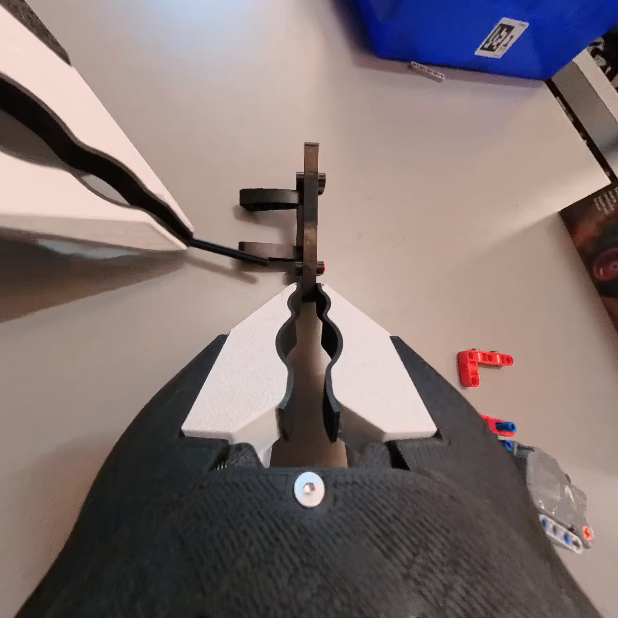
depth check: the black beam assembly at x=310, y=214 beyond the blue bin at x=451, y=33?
No.
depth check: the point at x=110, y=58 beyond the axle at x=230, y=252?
Yes.
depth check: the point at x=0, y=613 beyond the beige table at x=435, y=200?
No.
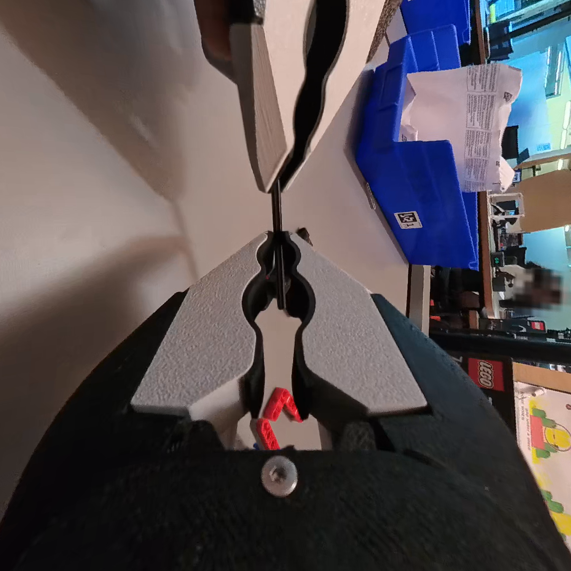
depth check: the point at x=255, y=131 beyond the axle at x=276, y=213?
No.
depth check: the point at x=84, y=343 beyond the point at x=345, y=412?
Yes.
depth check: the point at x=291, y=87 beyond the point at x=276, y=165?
No.
